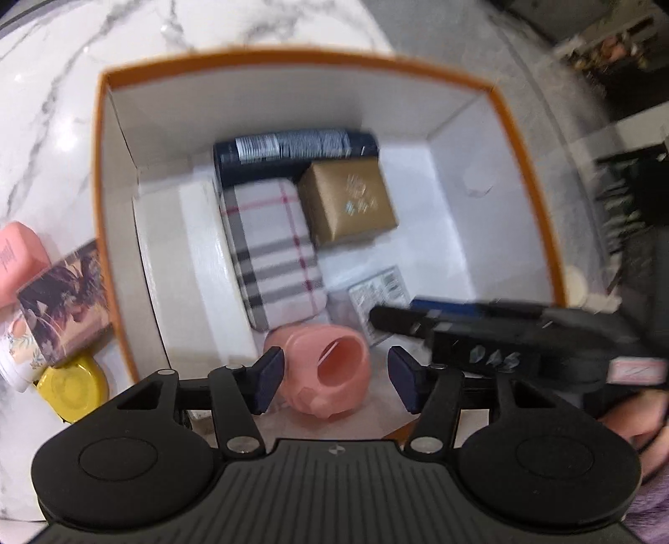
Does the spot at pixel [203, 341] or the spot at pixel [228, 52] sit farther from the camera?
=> the spot at pixel [203, 341]
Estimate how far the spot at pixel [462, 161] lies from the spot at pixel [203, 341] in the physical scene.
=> 28.1 centimeters
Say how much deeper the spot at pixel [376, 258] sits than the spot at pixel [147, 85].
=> 15.3 centimeters
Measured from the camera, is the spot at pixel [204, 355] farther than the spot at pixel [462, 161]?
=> no
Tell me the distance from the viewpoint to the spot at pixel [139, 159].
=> 18.5 centimeters
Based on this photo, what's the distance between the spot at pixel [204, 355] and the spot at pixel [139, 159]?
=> 15.0 centimeters
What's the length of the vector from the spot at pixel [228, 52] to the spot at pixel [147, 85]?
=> 4.7 centimeters
